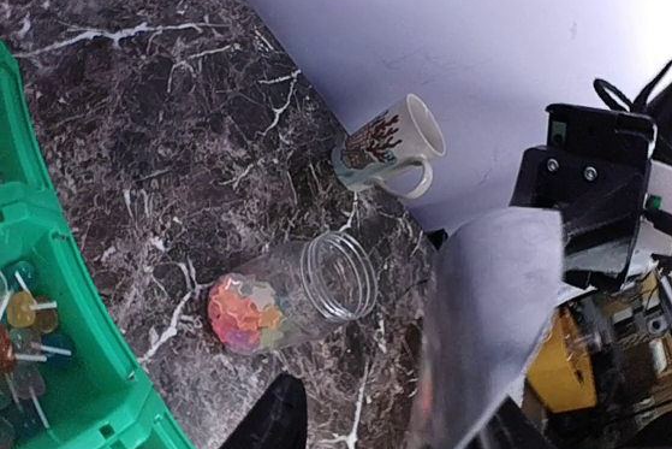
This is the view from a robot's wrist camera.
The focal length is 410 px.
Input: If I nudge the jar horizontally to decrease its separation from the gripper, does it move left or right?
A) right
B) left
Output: A
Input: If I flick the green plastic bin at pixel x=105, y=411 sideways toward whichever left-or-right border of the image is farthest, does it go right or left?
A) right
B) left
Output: A
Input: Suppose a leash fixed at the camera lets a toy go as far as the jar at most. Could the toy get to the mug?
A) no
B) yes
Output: A
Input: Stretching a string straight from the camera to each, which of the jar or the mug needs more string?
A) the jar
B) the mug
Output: B
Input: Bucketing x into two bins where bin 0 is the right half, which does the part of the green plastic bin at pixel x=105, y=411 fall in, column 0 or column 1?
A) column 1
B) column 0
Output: A
